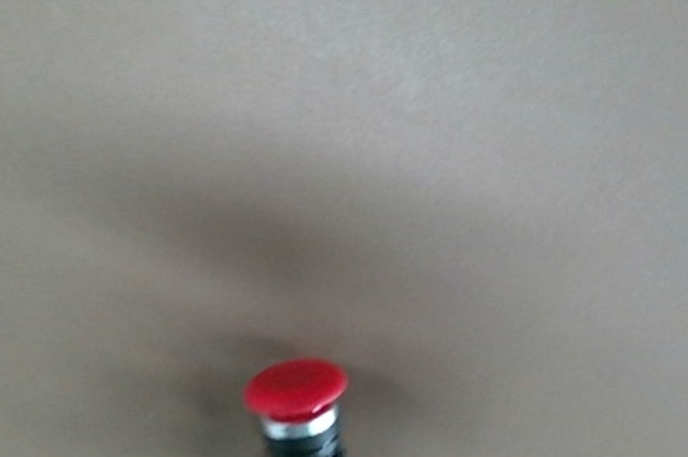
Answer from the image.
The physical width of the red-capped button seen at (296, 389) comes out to 3.7 cm.
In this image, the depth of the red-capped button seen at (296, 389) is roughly 26.5 cm.
